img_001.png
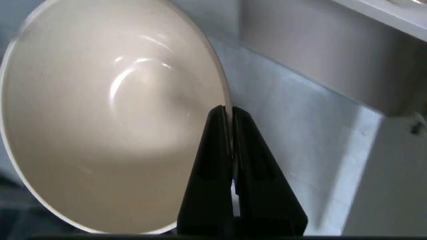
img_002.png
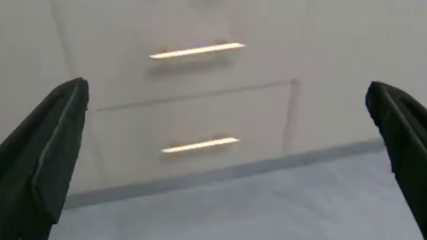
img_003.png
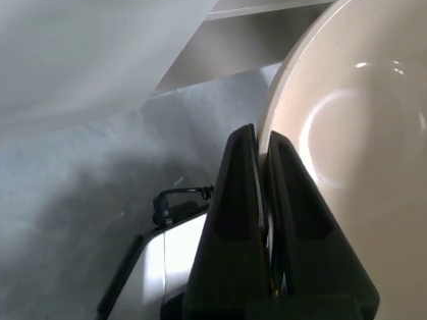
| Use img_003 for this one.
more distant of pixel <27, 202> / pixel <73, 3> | Pixel <27, 202> |
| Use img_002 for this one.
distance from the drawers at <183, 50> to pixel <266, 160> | 0.437 metres |
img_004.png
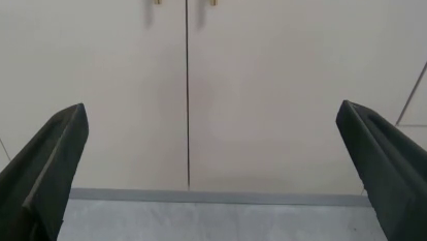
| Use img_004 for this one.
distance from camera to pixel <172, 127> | 0.650 metres |
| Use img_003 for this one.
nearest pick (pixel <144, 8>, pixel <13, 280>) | Pixel <144, 8> |
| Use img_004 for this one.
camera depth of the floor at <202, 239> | 0.794 metres |
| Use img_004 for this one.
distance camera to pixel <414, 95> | 0.624 metres |
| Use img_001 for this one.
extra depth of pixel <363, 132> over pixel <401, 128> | 0.181 metres |
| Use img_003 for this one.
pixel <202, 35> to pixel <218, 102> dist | 0.178 metres |
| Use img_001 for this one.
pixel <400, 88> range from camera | 0.502 metres |
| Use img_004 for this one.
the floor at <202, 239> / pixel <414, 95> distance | 0.530 metres |
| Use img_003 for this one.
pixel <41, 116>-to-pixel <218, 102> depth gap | 0.383 metres |
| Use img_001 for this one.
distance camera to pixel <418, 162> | 0.374 metres |
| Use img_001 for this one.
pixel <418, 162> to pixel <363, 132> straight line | 0.261 metres |
